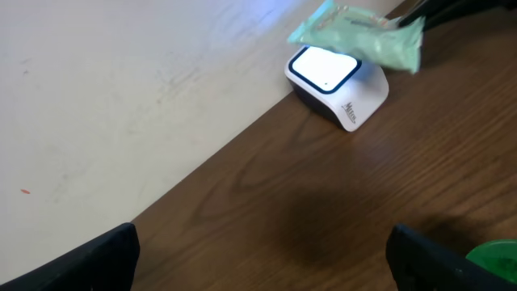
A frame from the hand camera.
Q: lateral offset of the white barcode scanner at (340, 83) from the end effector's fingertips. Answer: Right: 10.5 cm
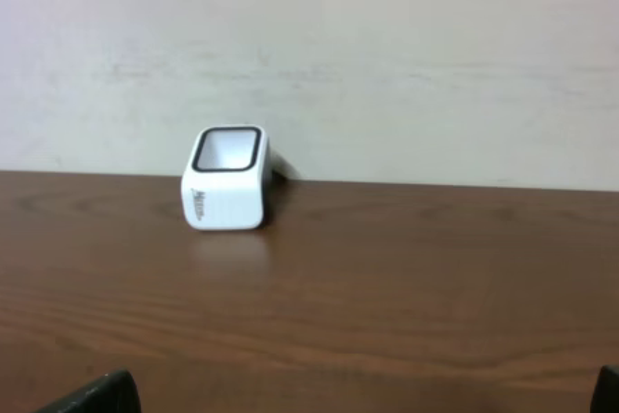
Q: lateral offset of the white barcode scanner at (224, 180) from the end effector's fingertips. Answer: Left: 14.8 cm
